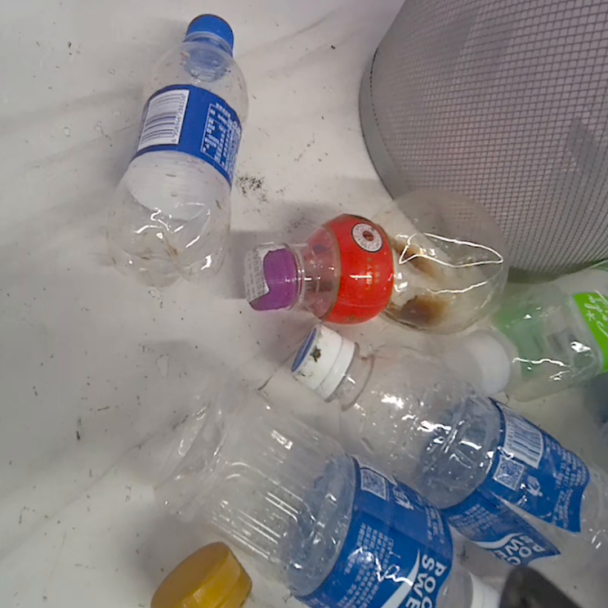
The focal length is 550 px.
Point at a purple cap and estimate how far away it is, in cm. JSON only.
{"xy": [270, 261], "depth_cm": 28.4}
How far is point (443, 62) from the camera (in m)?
0.32
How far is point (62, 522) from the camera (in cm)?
25.2
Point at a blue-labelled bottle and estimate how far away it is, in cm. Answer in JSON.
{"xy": [167, 230], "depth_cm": 26.2}
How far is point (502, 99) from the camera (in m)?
0.29
